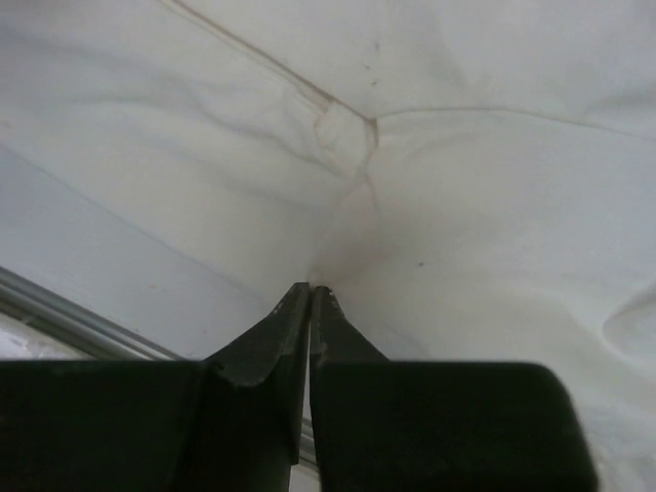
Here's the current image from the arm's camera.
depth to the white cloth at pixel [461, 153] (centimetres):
18
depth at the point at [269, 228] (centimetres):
20
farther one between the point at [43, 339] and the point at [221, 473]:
point at [43, 339]
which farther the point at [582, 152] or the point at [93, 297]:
point at [93, 297]
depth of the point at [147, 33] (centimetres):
18
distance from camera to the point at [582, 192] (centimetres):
18
